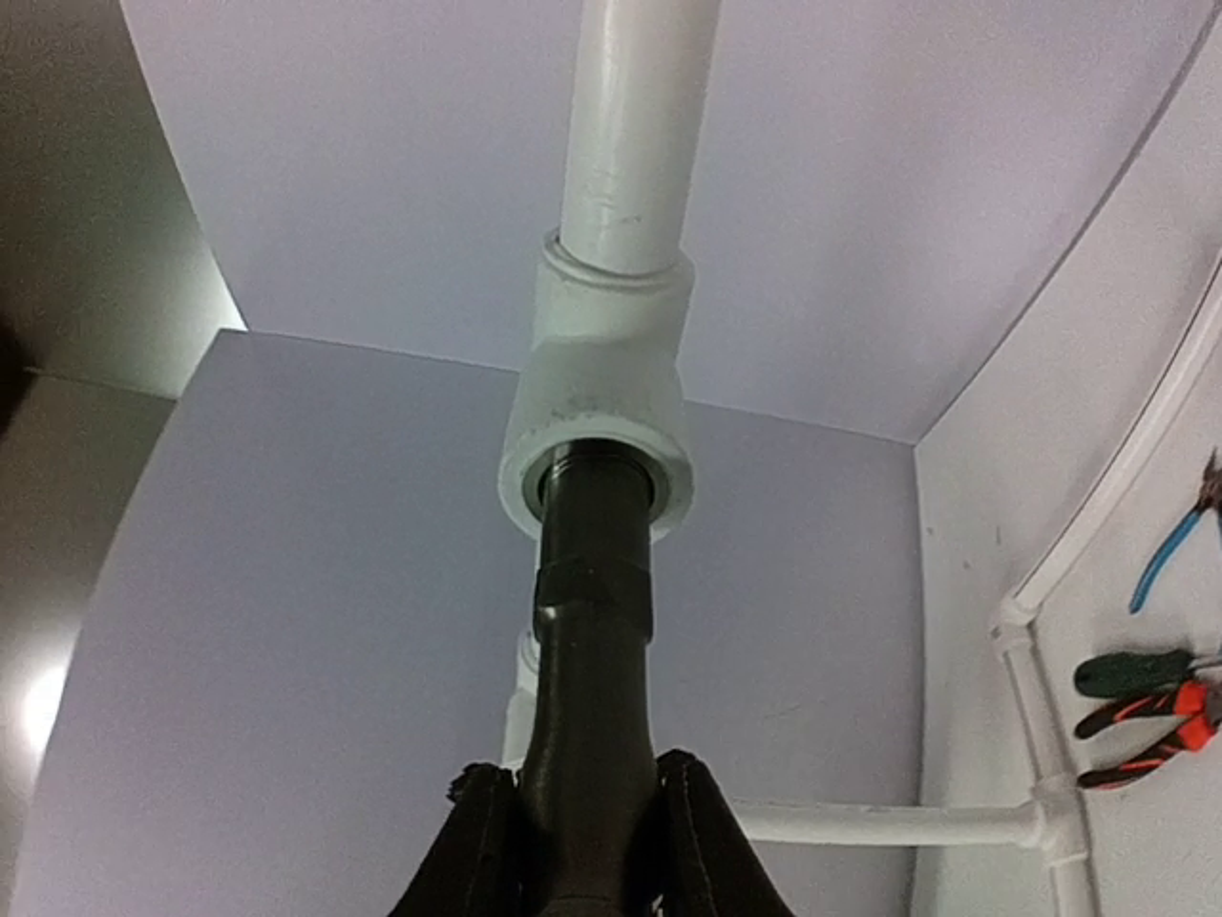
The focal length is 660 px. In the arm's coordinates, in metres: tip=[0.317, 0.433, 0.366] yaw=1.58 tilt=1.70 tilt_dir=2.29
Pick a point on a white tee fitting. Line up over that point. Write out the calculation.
White tee fitting: pixel (600, 377)
Spot straight below the gripper: right of the image
Error right in the image ≈ 0.070 m, ignoring height (the point only appears left of the landing spot because of the viewpoint)
Error up in the image ≈ -0.004 m
Image right, in the arm's axes = (cos(yaw), sin(yaw)) = (cos(1.58), sin(1.58)) = (-0.009, 1.000)
Image up, in the arm's axes = (-sin(yaw), cos(yaw)) = (-1.000, -0.009)
Move = error right × image right + error up × image up = 0.070 × (-0.009, 1.000) + (-0.004) × (-1.000, -0.009) = (0.003, 0.070) m
New position = tip + move = (0.317, 0.433) + (0.003, 0.070) = (0.320, 0.503) m
Distance to move = √(0.003² + 0.070²) = 0.070 m
Lined up already (within 0.02 m)? 0.070 ≥ 0.02, so no
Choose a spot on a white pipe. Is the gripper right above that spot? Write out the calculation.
White pipe: pixel (642, 48)
Spot straight below the gripper: right of the image
Error right in the image ≈ 0.110 m, ignoring height (the point only appears left of the landing spot because of the viewpoint)
Error up in the image ≈ -0.047 m
Image right, in the arm's axes = (cos(yaw), sin(yaw)) = (cos(1.58), sin(1.58)) = (-0.009, 1.000)
Image up, in the arm's axes = (-sin(yaw), cos(yaw)) = (-1.000, -0.009)
Move = error right × image right + error up × image up = 0.110 × (-0.009, 1.000) + (-0.047) × (-1.000, -0.009) = (0.046, 0.110) m
New position = tip + move = (0.317, 0.433) + (0.046, 0.110) = (0.363, 0.543) m
Distance to move = √(0.046² + 0.110²) = 0.119 m
Lined up (within 0.02 m)? 0.119 ≥ 0.02, so no
